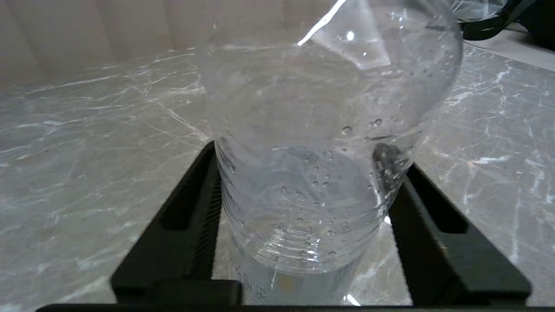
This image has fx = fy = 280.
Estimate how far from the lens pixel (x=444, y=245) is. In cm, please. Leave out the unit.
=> 7.2
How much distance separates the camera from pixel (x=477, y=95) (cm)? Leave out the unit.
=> 34.1
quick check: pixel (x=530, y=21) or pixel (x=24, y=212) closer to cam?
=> pixel (x=24, y=212)
